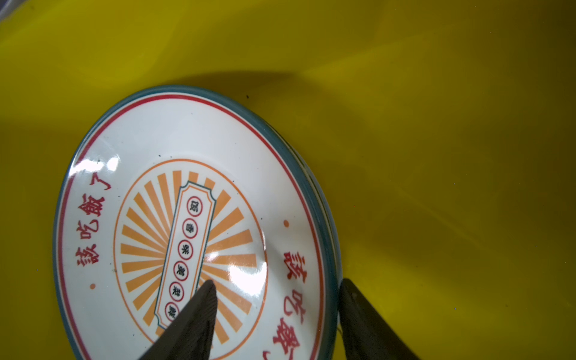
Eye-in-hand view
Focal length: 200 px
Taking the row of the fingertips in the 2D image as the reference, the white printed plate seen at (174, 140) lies above it.
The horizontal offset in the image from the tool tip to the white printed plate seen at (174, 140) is 6 centimetres to the left.
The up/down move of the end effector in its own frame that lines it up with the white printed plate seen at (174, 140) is 5 centimetres up.
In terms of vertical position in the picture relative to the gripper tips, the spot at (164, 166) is further up.
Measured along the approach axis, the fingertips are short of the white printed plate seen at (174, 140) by 6 centimetres.
